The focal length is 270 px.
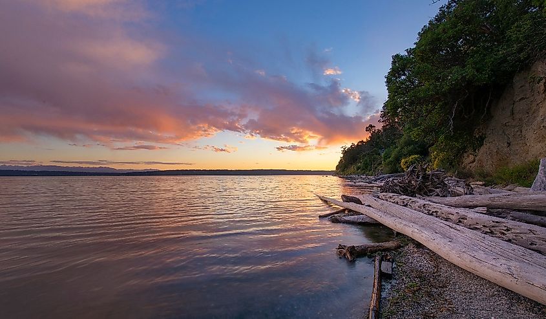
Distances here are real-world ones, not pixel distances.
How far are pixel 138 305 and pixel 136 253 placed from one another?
2998 millimetres

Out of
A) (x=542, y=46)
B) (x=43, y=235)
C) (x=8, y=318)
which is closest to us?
(x=8, y=318)

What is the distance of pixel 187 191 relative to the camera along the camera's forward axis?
104ft

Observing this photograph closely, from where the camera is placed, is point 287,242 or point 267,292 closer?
point 267,292

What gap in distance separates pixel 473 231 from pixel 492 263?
1.66 metres

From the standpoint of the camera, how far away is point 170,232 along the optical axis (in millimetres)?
9305

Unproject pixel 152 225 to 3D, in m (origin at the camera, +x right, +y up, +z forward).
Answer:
(-4.78, -2.62, 10.56)

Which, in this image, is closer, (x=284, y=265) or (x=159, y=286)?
(x=159, y=286)

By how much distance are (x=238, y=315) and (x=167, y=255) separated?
3.53 metres

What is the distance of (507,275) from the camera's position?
12.4 feet

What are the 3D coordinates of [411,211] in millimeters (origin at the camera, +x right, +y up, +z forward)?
(4333, -1620, 8320)

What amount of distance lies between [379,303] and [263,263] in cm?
285

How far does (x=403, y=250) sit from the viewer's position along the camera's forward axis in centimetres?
682

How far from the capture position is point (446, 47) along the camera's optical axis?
656 inches

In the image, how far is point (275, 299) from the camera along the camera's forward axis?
439 cm

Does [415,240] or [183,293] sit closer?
[183,293]

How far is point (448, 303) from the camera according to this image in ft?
12.7

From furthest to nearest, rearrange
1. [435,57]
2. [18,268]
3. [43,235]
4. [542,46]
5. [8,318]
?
[435,57] > [542,46] > [43,235] > [18,268] > [8,318]

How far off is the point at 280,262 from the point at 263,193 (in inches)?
851

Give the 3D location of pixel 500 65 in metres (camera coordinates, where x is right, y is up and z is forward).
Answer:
(12.23, 5.07, 14.27)

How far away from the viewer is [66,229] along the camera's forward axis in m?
9.77

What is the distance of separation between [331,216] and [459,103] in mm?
12030

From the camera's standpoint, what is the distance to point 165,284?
5.02 meters
